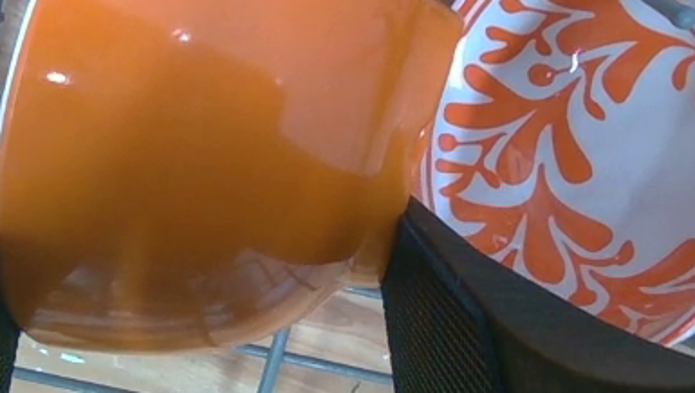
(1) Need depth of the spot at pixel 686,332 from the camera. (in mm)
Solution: 174 mm
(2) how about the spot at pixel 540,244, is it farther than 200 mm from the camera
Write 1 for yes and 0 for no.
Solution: 1
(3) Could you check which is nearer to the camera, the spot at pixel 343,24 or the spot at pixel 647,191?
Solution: the spot at pixel 343,24
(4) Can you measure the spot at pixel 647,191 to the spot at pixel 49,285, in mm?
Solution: 176 mm
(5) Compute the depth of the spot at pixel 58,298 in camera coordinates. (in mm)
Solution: 112 mm
